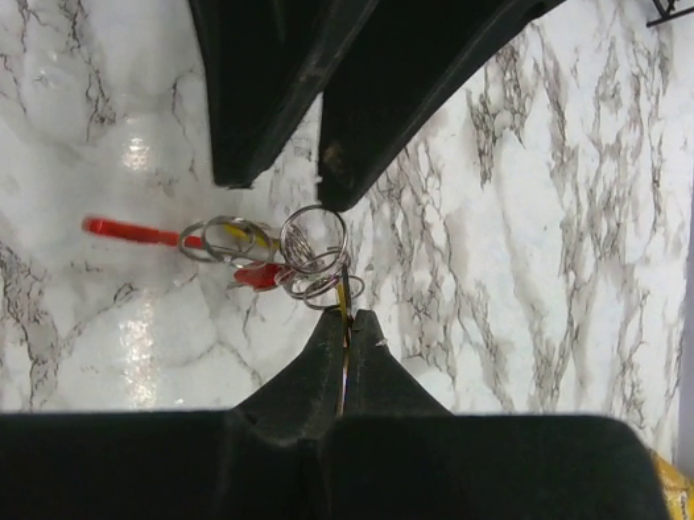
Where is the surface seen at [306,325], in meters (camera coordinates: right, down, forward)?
(-0.025, 0.041, 0.329)

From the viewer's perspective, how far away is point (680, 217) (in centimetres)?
54.9

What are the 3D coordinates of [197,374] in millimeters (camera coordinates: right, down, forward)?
(-84, 64, 297)

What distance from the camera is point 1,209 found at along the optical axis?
24.6cm

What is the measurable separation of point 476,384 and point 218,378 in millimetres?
208

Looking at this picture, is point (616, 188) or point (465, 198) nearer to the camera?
point (465, 198)

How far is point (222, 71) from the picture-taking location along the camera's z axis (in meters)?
0.122

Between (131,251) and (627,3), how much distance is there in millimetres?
493

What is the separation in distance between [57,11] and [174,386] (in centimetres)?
19.8

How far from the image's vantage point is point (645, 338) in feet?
1.736

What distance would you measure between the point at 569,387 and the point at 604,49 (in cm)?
31.5

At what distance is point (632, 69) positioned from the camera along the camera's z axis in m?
0.486

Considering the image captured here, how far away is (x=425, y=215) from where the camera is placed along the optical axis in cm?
37.1

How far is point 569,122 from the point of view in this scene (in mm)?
444

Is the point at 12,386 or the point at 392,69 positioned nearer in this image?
the point at 392,69

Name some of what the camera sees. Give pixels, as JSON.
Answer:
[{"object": "red-tagged key", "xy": [259, 276]}]

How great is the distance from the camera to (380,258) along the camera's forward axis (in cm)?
35.3
